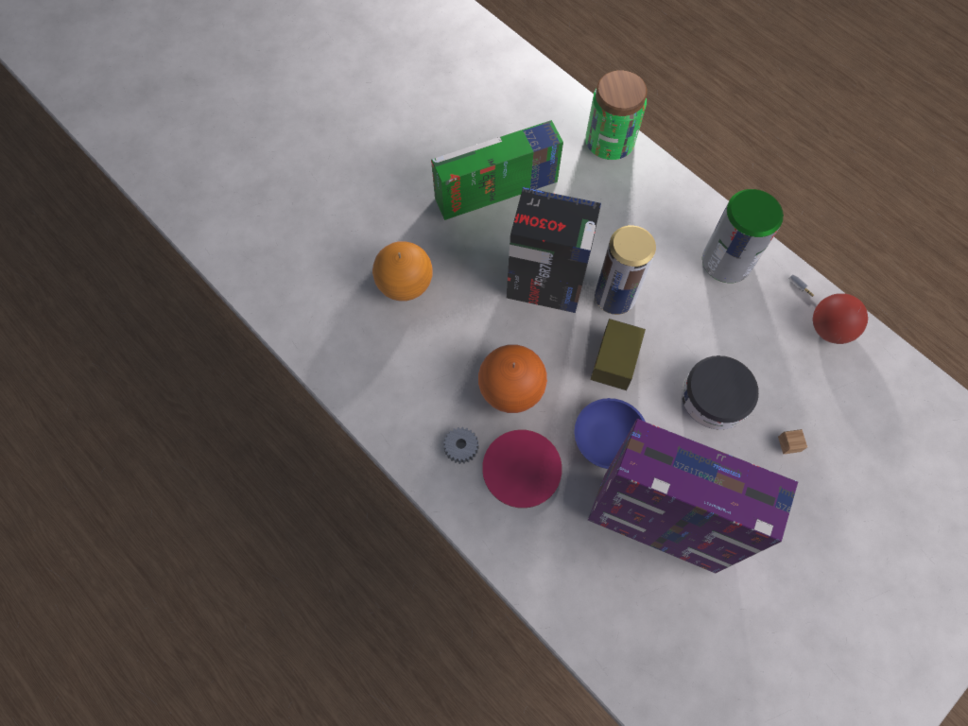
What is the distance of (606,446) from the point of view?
94.3 centimetres

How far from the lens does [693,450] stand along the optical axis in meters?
0.724

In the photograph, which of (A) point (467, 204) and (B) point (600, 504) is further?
(A) point (467, 204)

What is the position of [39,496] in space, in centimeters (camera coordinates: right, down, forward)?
(-92.2, 27.7, 164.7)

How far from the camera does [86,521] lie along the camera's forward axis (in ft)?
5.343

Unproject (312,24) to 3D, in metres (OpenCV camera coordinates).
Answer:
(-0.258, -0.509, 1.193)

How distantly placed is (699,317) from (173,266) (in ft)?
4.314

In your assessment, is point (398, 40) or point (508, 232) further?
point (398, 40)

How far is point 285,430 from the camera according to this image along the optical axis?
1.702 m

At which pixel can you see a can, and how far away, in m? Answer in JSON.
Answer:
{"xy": [719, 392], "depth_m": 0.936}

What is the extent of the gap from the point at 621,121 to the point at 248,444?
1.069m

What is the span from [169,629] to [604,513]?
107.7 centimetres

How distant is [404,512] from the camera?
163.6 cm

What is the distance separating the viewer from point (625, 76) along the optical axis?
1.023 m

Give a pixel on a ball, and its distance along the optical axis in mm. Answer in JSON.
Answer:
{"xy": [840, 319], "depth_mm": 948}

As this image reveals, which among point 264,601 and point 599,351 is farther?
point 264,601

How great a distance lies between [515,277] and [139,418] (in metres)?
1.104

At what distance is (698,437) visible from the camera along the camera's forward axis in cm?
95.2

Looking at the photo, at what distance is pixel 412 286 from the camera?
0.970m
